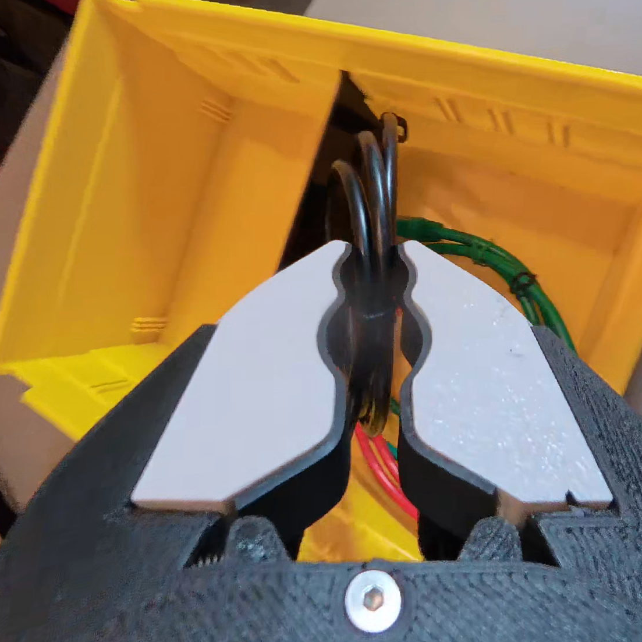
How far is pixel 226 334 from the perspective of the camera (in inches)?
3.77

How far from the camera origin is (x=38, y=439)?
43.6 centimetres

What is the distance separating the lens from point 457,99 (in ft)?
0.576

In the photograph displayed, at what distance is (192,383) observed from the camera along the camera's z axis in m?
0.086

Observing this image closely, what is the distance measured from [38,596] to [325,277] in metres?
0.072

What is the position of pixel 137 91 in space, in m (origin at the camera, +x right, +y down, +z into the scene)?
(-0.104, -0.134, 0.274)

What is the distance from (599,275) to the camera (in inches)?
8.44

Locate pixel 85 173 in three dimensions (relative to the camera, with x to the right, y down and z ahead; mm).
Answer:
(-129, -85, 274)

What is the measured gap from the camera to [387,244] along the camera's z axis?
133 mm

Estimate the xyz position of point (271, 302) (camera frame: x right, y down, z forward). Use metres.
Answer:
(-0.010, -0.005, 0.103)

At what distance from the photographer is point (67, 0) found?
4.602 ft

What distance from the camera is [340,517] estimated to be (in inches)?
9.22

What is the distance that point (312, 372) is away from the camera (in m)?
0.086
